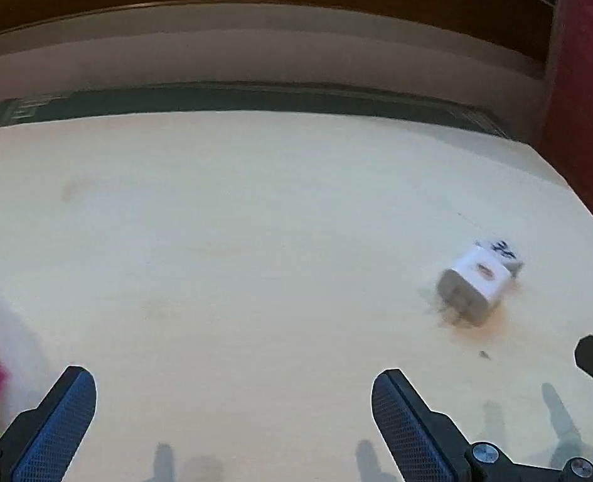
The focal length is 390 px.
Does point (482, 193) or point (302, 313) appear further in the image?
point (482, 193)

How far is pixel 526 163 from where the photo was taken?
44.9 cm

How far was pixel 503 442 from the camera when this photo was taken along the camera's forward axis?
17.8cm

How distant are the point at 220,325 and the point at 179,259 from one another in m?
0.06

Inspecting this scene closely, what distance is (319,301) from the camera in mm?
237

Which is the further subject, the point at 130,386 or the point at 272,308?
the point at 272,308

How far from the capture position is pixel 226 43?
467 mm

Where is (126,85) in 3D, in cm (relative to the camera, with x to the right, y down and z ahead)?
(-22.9, -22.3, 47.3)

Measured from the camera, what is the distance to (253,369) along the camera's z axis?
0.20 metres

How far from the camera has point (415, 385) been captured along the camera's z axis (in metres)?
0.20

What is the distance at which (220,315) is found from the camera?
21.9cm

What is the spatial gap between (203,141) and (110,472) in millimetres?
309

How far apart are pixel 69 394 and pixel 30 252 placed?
204mm

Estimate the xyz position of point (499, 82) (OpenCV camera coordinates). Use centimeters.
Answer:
(35.5, -26.7, 55.4)

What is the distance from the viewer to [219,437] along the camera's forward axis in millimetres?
166

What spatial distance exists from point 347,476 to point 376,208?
0.21 metres

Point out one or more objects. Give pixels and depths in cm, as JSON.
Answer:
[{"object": "pale round table", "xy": [231, 247], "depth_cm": 26.2}, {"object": "adapter", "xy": [476, 288], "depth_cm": 22.8}]

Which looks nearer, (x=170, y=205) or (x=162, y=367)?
(x=162, y=367)
